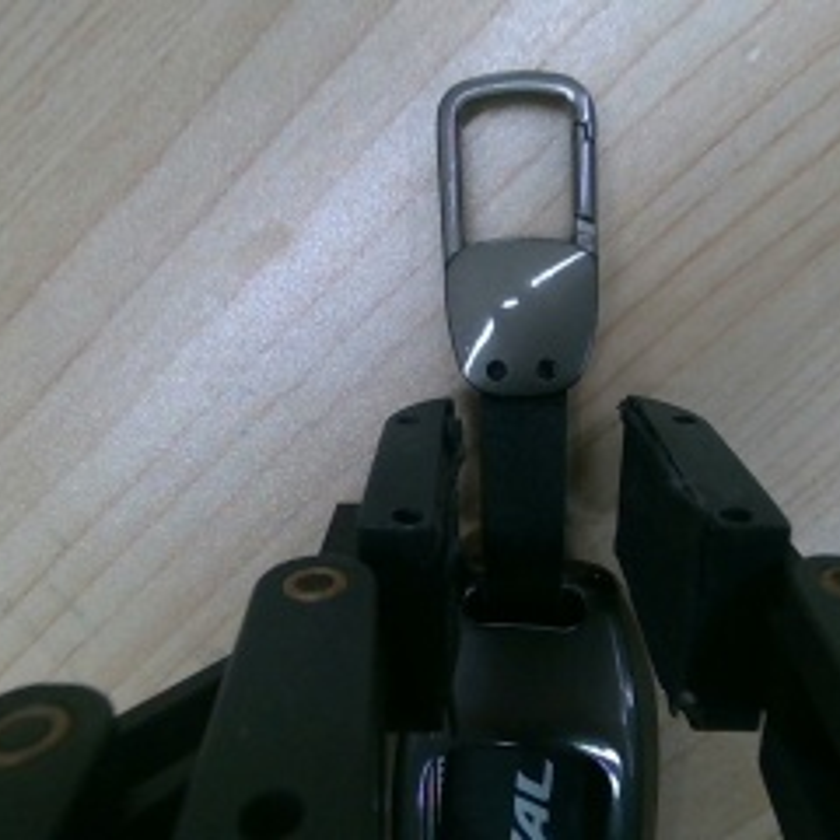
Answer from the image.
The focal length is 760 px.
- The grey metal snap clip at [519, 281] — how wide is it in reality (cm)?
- 2.1 centimetres
